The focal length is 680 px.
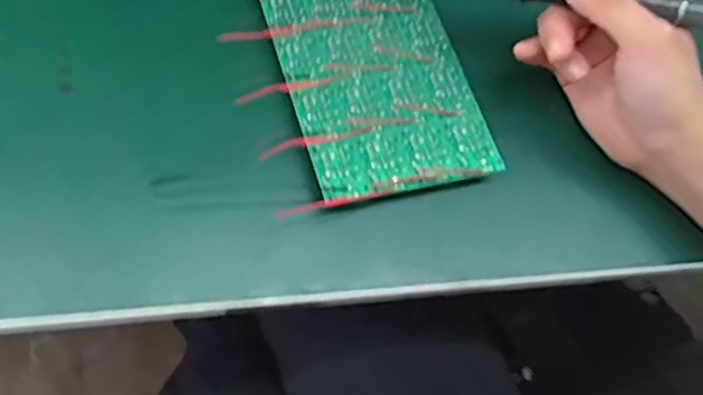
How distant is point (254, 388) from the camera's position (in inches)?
19.06

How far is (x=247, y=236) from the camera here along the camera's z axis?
36.2 cm

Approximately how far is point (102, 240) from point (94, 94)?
0.08 meters

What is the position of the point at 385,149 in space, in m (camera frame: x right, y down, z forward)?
(0.015, -0.028, 0.384)

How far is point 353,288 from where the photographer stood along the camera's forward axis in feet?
1.21

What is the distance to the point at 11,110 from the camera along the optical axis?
0.35 meters

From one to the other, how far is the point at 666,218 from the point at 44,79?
35.6 cm

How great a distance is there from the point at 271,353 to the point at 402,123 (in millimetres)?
202

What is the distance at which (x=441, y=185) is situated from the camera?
38.6cm

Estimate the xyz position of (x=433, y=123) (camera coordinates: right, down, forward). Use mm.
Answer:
(41, -43, 396)

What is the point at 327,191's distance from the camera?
367mm

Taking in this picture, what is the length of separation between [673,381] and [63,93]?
41.34 inches

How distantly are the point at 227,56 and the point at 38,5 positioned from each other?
0.406 feet

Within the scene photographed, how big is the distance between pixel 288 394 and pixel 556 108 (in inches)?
10.01

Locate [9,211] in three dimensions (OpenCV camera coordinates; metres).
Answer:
(-0.187, 0.009, 0.341)

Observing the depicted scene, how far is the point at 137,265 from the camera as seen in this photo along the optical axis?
0.35 m

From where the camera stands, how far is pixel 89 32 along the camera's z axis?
37.0 cm

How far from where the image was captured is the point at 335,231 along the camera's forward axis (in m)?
0.37
